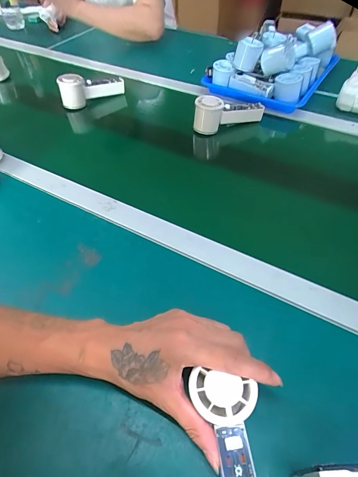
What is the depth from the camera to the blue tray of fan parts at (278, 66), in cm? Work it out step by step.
Edge pixels: (207, 68), (334, 66)
True span across the view ≈ 29.5 cm
Span in pixels = √((334 - 207)² + (68 - 66)²) = 127 px
Focal length ≈ 300 px
Distance = focal length · true span / span in pixels = 300 · 29.5 / 127 = 69.7 cm
